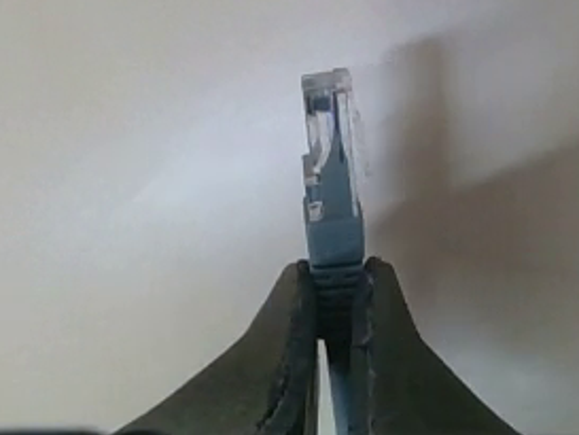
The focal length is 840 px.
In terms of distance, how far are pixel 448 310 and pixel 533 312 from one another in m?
0.016

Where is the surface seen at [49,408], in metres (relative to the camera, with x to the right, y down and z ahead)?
(-0.057, 0.045, 0.209)

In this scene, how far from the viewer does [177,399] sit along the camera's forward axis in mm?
91

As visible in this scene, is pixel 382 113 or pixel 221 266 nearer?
pixel 382 113

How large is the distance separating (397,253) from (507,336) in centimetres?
2.6

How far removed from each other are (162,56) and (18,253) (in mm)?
62

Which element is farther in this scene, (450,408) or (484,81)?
(484,81)

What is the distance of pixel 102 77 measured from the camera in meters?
0.179

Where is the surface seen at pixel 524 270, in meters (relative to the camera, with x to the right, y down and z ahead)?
(0.044, 0.010, 0.153)

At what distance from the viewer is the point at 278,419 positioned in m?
0.083

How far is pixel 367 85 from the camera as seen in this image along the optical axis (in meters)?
0.156

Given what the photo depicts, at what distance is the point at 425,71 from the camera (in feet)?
0.495

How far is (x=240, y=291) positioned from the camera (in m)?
0.179

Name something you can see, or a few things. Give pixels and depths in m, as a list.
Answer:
- grey-blue plug (331,168): 0.132 m

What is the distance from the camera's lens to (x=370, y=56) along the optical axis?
0.506 feet

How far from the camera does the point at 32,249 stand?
7.81 inches

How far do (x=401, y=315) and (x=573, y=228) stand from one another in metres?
0.048

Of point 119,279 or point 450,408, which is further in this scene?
point 119,279
